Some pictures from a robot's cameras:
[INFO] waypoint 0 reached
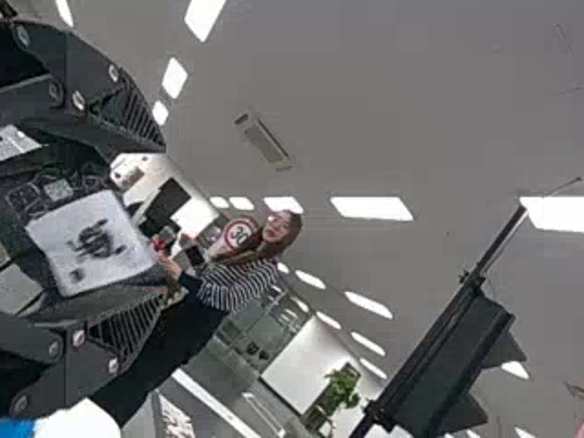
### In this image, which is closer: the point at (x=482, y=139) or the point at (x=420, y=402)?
The point at (x=420, y=402)

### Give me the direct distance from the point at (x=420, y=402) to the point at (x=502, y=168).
1.55 metres

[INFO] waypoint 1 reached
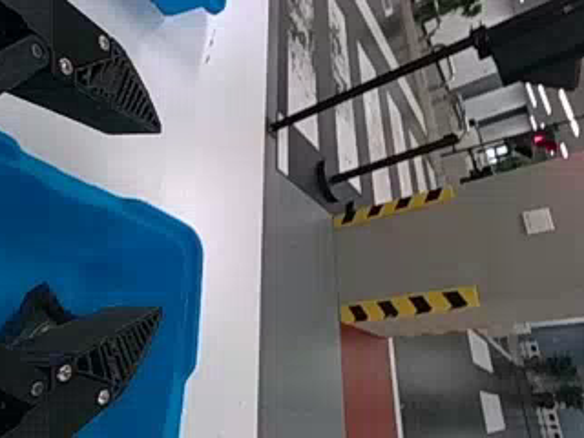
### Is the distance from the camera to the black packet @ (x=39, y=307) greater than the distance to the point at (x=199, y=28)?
Nope

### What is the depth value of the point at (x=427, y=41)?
7.39 metres

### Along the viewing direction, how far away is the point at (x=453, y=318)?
2.29 metres

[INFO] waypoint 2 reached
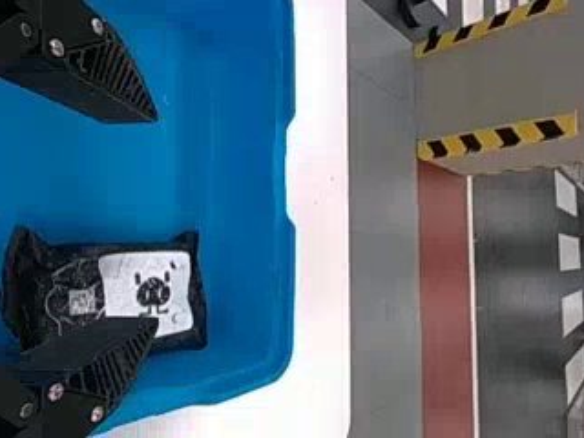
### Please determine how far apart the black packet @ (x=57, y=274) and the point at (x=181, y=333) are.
0.09 metres

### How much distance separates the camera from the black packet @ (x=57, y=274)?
0.22 metres

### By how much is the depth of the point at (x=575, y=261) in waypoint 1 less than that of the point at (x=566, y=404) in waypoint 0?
2.23 metres

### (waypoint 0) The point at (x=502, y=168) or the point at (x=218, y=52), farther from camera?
The point at (x=218, y=52)

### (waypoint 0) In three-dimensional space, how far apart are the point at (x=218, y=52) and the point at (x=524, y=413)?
5.69 metres

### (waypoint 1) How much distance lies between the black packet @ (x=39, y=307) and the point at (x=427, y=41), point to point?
8.36 metres

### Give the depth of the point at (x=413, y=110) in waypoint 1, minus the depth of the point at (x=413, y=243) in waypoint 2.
4.49 metres

